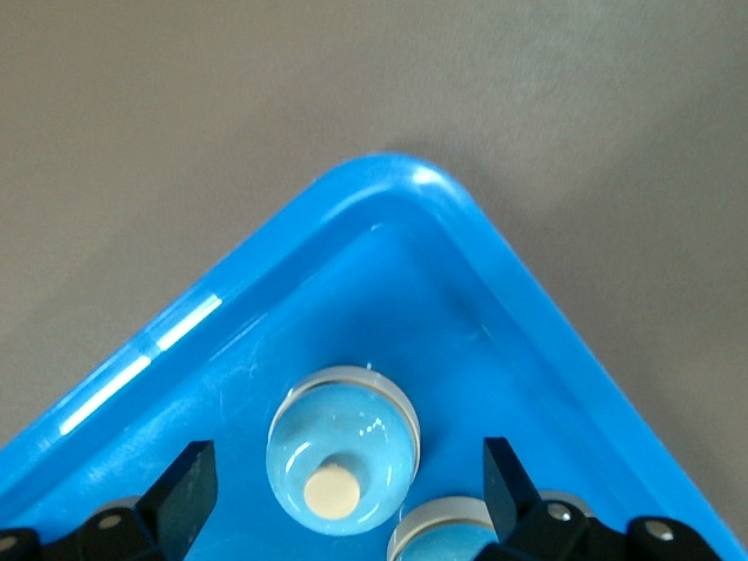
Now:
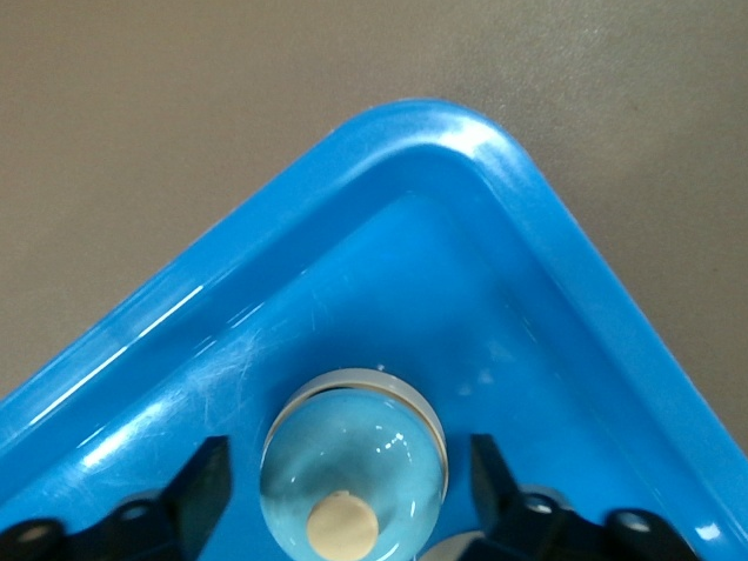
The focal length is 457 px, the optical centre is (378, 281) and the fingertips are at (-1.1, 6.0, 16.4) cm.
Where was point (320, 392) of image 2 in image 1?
[314, 386]
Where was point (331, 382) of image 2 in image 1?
[323, 378]
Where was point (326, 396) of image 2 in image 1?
[318, 390]
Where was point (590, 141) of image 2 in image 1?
[530, 174]
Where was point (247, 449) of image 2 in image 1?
[254, 435]
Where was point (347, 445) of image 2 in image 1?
[335, 429]
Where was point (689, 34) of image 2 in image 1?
[608, 85]
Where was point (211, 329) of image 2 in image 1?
[223, 339]
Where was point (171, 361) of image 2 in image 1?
[191, 365]
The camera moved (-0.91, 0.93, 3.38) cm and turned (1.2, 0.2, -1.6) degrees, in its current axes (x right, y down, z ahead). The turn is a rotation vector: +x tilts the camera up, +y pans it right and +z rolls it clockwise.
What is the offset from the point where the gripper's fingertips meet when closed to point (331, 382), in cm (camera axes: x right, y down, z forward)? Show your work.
Match in image 1: (323, 378)
Lens distortion: small
Corrected for the turn = (323, 378) rotated by (-1.2, -0.2, 1.6) degrees = (318, 386)
Disparity in x = 318 - 331 = -13 px
Pixels from centre = 318 - 378 = -60 px
Depth = (focal length * move right - pixels from centre * move ahead) / disparity = (457 * (-0.91) - (-60) * 3.38) / (-13) = (-415.87 - (-202.8)) / (-13) = -213.07 / (-13) = 16.4 cm
Right of the camera = (x - centre x) * depth / focal length = (331 - 378) * 16.4 / 457 = -1.7 cm
Down from the camera = (y - centre y) * depth / focal length = (382 - 281) * 16.4 / 457 = 3.6 cm
Offset = (right, down, depth) - fingertips = (-1.7, 3.6, 16.4) - (-1.1, 6.0, 16.4) = (-0.6, -2.4, 0.0) cm
Between the fingers? no
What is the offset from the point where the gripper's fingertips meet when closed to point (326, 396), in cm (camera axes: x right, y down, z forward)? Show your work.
Match in image 1: (318, 390)
Lens distortion: small
Corrected for the turn = (318, 390) rotated by (-1.2, -0.2, 1.6) degrees = (313, 398)
Disparity in x = 313 - 326 = -13 px
Pixels from centre = 313 - 378 = -65 px
Depth = (focal length * move right - pixels from centre * move ahead) / disparity = (457 * (-0.91) - (-65) * 3.38) / (-13) = (-415.87 - (-219.7)) / (-13) = -196.17 / (-13) = 15.1 cm
Right of the camera = (x - centre x) * depth / focal length = (326 - 378) * 15.1 / 457 = -1.7 cm
Down from the camera = (y - centre y) * depth / focal length = (396 - 281) * 15.1 / 457 = 3.8 cm
Offset = (right, down, depth) - fingertips = (-1.7, 3.8, 15.1) - (-1.1, 6.0, 16.4) = (-0.6, -2.2, -1.3) cm
Between the fingers? no
